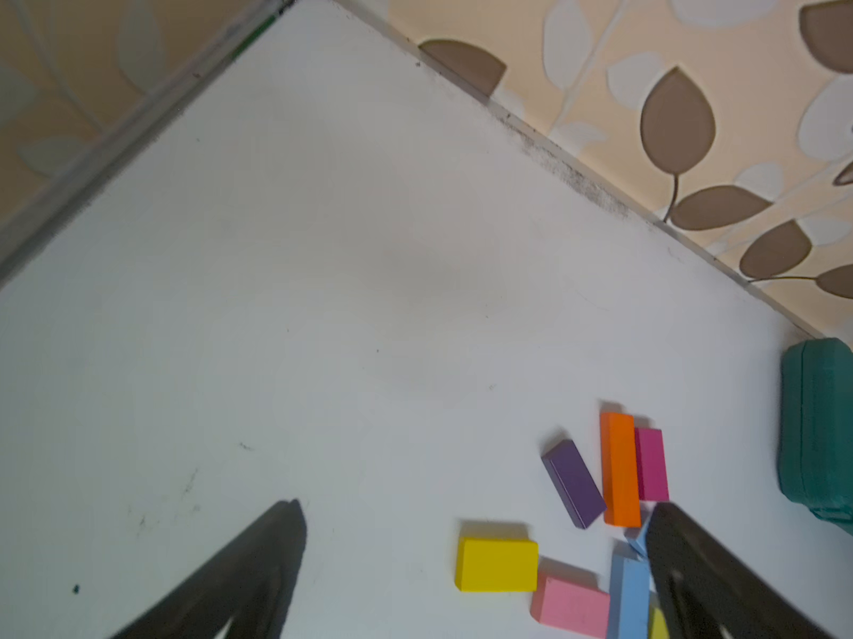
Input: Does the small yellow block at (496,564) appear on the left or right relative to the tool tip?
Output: Hmm, right.
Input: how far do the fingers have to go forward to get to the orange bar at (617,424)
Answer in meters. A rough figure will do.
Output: The orange bar at (617,424): 0.19 m.
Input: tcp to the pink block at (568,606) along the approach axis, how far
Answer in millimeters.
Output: About 85 mm, forward only.
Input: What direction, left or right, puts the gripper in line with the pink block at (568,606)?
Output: Hmm, right.
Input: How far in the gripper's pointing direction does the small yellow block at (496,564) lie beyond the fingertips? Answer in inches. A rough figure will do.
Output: About 4 in.
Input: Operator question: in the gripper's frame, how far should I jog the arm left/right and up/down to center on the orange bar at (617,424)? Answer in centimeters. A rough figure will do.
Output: Go 13 cm right and 14 cm down.
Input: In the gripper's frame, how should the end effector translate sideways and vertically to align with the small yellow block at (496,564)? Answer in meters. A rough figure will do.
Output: Go 0.01 m right and 0.18 m down.
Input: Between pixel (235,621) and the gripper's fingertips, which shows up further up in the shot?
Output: In the shot, the gripper's fingertips appear further up.
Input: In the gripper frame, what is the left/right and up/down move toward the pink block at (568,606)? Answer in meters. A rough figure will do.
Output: Shift 0.07 m right and 0.21 m down.
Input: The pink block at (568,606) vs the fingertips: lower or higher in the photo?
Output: In the photo, the pink block at (568,606) appears lower than the fingertips.
